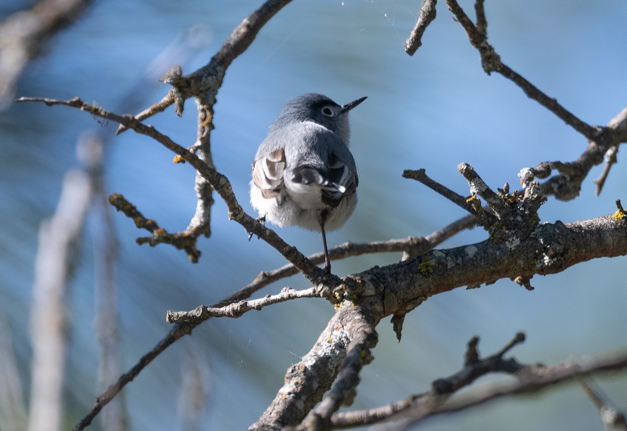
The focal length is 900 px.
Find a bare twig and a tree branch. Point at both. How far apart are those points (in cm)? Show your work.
Bare twig: at (239, 306), depth: about 30.0 cm
Tree branch: at (216, 184), depth: about 28.1 cm
Offset in the image plane: about 4.0 cm
Depth offset = 30.0 - 28.1 = 1.9 cm
Straight-line distance = sqrt(offset in the image plane^2 + depth offset^2) = sqrt(4.0^2 + 1.9^2) = 4.4 cm
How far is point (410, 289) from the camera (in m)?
0.317
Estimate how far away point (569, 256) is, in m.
0.325
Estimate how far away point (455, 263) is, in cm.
32.3
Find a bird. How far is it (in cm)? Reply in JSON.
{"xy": [306, 168], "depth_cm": 39.0}
